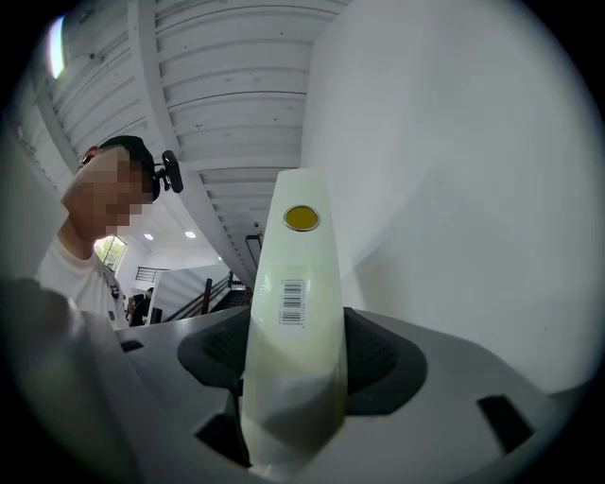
How much farther the point at <412, 145> is than the point at <320, 243> from the camera: 0.04m.
Along the camera's viewing axis, the point at <271, 336> is 0.07m out.
The distance from the point at <209, 176> to the point at <271, 336> is 1.88m.
The distance from the camera to the point at <175, 272> exceeds that to the point at <194, 189> by 1.42m.
In the real scene, the point at <194, 189> and the point at <190, 296> are separated by 3.41m, point to point.
Of the point at <190, 296> and the point at <209, 176>, the one with the larger depth is the point at <190, 296>.
The straight-line distance between the point at <412, 145> and the point at <175, 272> is 4.31m.
